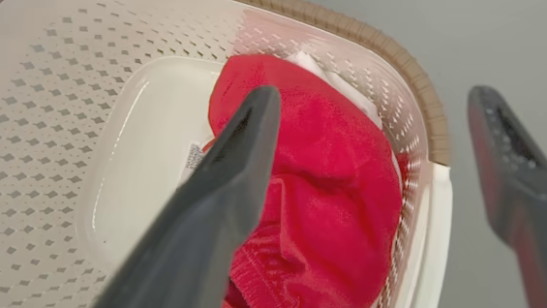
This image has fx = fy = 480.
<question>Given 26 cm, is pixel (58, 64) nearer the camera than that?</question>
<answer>No</answer>
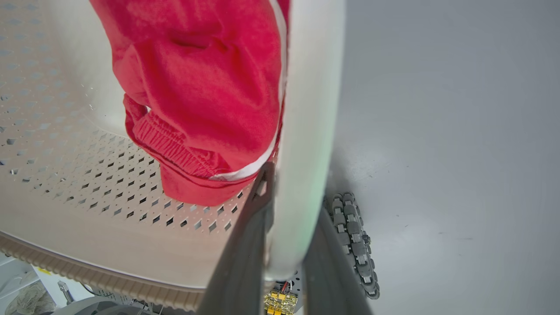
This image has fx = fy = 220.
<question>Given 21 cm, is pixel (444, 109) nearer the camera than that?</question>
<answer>No</answer>
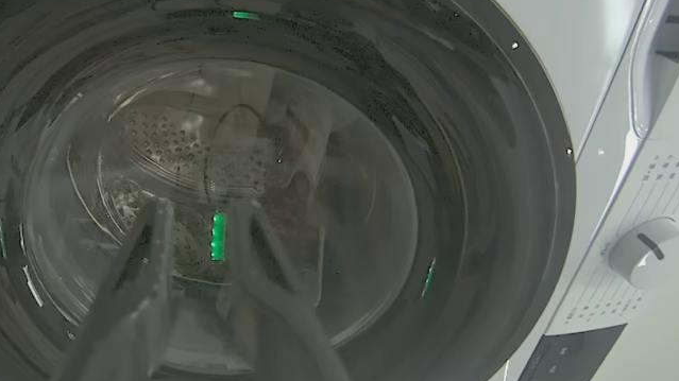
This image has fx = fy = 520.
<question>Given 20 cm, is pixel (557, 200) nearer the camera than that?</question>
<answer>No</answer>
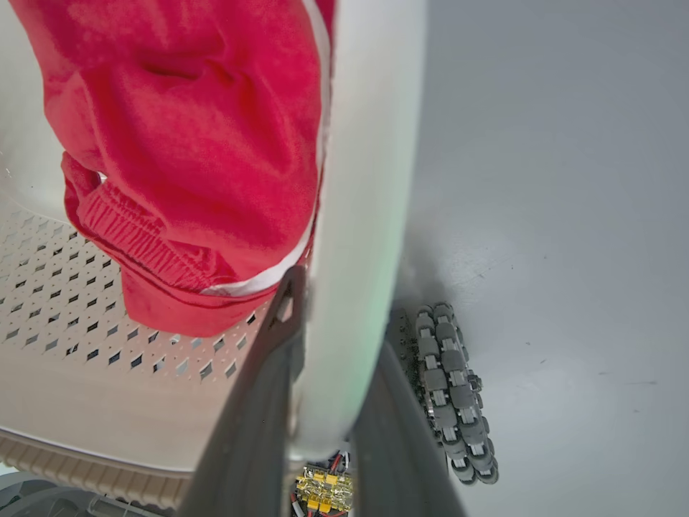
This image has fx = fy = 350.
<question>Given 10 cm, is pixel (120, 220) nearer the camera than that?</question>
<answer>No</answer>
